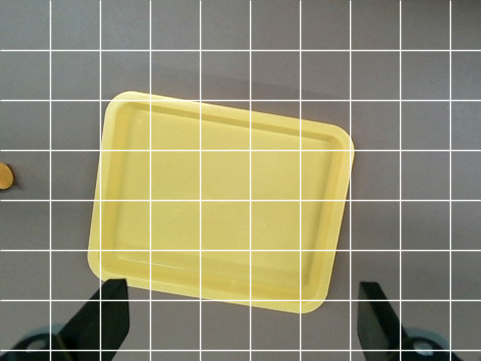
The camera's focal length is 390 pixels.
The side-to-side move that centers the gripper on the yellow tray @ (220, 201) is 5.9 cm to the left.
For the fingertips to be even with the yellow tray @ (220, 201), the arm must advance 38.3 cm.
